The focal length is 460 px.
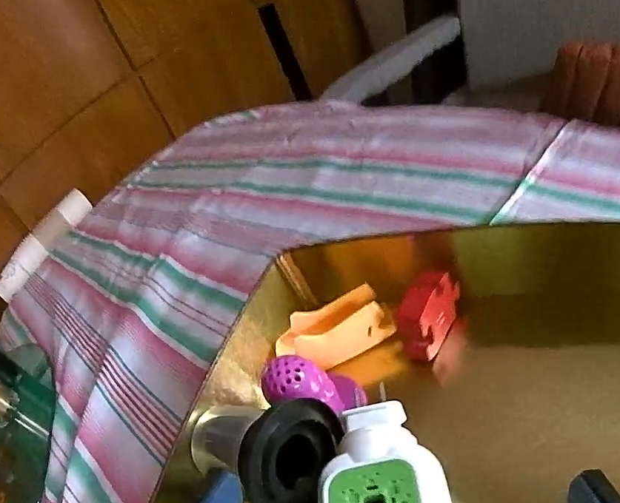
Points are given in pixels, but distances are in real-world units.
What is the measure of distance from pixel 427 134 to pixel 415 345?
0.276 meters

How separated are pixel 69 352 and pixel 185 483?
0.307 meters

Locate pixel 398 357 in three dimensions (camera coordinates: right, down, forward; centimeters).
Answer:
(4.9, 6.0, 24.8)

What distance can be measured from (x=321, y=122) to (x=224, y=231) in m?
0.216

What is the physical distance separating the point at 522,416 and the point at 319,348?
0.369 feet

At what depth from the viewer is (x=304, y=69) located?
1261 mm

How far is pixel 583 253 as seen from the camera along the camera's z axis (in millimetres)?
204

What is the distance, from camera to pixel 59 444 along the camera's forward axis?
0.332m

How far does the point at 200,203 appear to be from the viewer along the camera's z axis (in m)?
0.559

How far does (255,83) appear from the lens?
1166 millimetres

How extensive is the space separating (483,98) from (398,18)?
557 mm

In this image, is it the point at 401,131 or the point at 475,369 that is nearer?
the point at 475,369

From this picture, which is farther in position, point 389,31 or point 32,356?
point 389,31

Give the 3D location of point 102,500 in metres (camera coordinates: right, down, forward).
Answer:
(-0.156, 0.162, 0.264)

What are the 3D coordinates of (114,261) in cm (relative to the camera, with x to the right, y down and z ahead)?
(-25.4, 0.2, 55.5)

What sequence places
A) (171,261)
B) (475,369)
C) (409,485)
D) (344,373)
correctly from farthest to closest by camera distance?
(171,261)
(344,373)
(475,369)
(409,485)

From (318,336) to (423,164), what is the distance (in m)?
0.220

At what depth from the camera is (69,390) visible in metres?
0.383

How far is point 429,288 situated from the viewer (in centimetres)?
23.1

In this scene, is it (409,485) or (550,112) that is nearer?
(409,485)

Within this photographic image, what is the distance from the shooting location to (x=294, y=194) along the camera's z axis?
0.460 m

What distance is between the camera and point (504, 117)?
0.413 meters

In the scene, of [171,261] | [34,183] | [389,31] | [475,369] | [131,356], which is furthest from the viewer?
[389,31]
